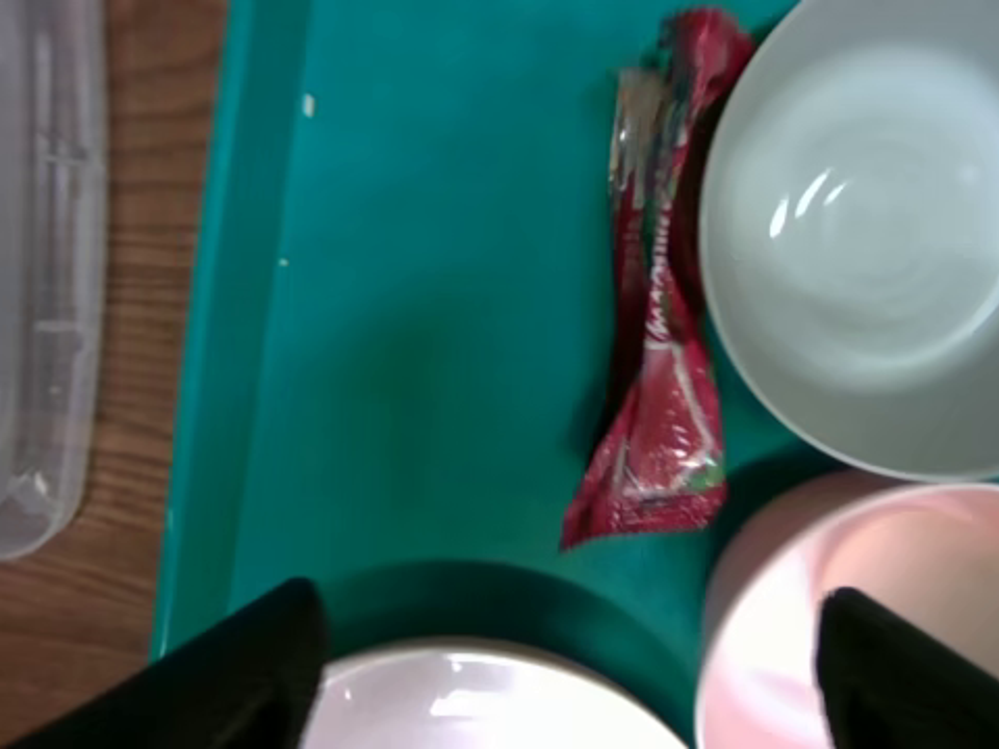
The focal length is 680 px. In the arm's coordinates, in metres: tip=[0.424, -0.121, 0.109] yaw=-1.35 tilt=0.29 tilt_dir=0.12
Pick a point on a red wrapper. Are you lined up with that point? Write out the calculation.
Red wrapper: pixel (652, 481)
Going straight down, the gripper lands at: (560, 428)
Error right in the image ≈ 0.025 m
Error up in the image ≈ -0.010 m
Image right, in the arm's axes = (cos(yaw), sin(yaw)) = (cos(-1.35), sin(-1.35)) = (0.219, -0.976)
Image up, in the arm's axes = (-sin(yaw), cos(yaw)) = (0.976, 0.219)
Move = error right · image right + error up · image up = 0.025 · (0.219, -0.976) + (-0.010) · (0.976, 0.219) = (-0.004, -0.027) m
Goal = tip + move = (0.424, -0.121) + (-0.004, -0.027) = (0.420, -0.148) m
Distance to move = √((-0.004)² + (-0.027)²) = 0.027 m
Lined up (within 0.02 m)? 0.027 ≥ 0.02, so no
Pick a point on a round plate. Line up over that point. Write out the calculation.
Round plate: pixel (417, 695)
Going straight down, the gripper lands at: (560, 428)
Error right in the image ≈ -0.045 m
Error up in the image ≈ -0.087 m
Image right, in the arm's axes = (cos(yaw), sin(yaw)) = (cos(-1.35), sin(-1.35)) = (0.219, -0.976)
Image up, in the arm's axes = (-sin(yaw), cos(yaw)) = (0.976, 0.219)
Move = error right · image right + error up · image up = -0.045 · (0.219, -0.976) + (-0.087) · (0.976, 0.219) = (-0.095, 0.025) m
Goal = tip + move = (0.424, -0.121) + (-0.095, 0.025) = (0.329, -0.096) m
Distance to move = √((-0.095)² + 0.025²) = 0.098 m
Already lined up (within 0.02 m)? 0.098 ≥ 0.02, so no
